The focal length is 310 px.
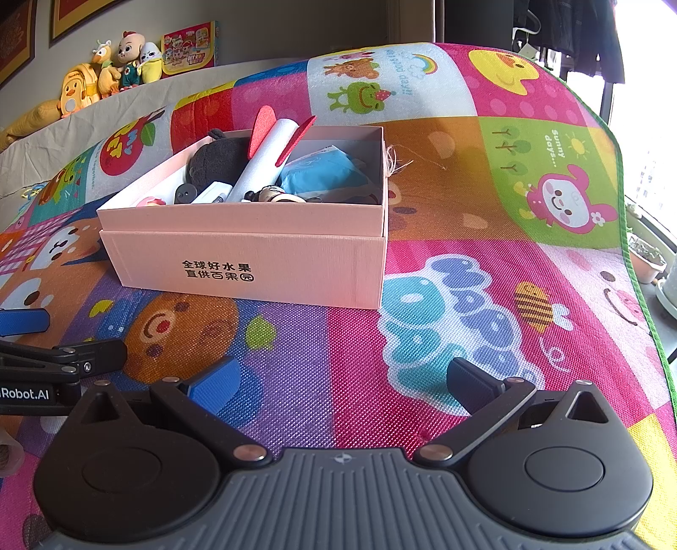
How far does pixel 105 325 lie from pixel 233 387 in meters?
0.126

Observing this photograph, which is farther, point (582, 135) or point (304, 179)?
point (582, 135)

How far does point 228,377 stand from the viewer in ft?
0.415

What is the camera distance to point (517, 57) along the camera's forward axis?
1.143ft

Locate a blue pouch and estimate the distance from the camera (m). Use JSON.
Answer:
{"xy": [321, 173], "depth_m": 0.241}

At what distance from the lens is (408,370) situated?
0.157 metres

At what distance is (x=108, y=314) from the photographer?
0.611 feet

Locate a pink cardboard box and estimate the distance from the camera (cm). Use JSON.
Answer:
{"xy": [253, 262], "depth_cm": 17.9}

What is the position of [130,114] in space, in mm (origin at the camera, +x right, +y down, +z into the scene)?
(-804, -646, 863)

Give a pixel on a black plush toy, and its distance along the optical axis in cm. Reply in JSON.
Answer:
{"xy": [216, 158], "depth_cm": 26.1}

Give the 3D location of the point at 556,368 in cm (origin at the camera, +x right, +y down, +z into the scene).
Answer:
(12.6, 4.9, 15.0)

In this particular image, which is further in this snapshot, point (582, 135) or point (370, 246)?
point (582, 135)

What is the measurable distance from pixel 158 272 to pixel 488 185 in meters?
0.342

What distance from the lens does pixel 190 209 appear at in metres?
0.160

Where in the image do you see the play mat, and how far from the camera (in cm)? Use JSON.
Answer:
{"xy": [465, 296], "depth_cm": 20.3}

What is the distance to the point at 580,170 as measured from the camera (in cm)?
31.0

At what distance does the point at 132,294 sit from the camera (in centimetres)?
20.4

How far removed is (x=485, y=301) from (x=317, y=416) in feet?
0.441

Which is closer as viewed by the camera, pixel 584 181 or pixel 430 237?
pixel 430 237

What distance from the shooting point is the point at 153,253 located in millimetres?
182

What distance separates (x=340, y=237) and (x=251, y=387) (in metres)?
0.090
